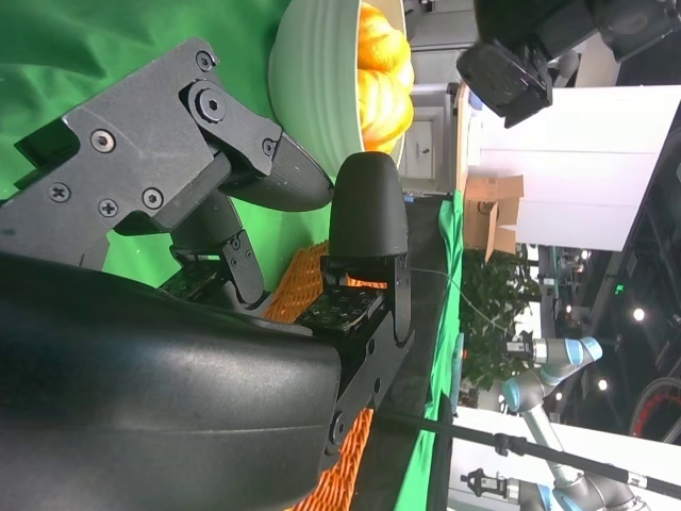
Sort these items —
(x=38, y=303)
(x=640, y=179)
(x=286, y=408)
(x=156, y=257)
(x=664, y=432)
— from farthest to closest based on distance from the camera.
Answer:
(x=664, y=432) > (x=640, y=179) > (x=156, y=257) > (x=286, y=408) > (x=38, y=303)

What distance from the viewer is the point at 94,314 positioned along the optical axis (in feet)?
0.21

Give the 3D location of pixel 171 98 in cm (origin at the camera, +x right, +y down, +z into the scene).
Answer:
(-3.9, -3.5, 9.3)

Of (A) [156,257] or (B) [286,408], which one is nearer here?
(B) [286,408]

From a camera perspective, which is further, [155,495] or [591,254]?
[591,254]

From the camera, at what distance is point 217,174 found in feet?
0.35

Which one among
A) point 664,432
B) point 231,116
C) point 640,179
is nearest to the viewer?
point 231,116

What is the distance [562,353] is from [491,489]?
1.674 feet

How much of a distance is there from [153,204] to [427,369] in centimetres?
95.3

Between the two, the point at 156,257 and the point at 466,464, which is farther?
the point at 466,464

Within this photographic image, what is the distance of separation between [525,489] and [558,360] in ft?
1.47

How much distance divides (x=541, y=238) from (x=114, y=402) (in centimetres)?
283.5

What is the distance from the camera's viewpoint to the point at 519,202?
232.4 centimetres

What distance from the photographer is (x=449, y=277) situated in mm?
1174

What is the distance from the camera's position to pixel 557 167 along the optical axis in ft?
7.44

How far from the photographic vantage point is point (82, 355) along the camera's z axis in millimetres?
60

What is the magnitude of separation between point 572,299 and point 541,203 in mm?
2917

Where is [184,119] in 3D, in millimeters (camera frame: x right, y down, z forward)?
(-38, -31, 96)

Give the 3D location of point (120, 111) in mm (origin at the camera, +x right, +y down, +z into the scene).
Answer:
(-46, -29, 84)

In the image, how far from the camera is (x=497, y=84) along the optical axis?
23.0cm

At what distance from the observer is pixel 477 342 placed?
156.52 inches

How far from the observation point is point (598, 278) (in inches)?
185.12

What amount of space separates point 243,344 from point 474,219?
7.775 feet
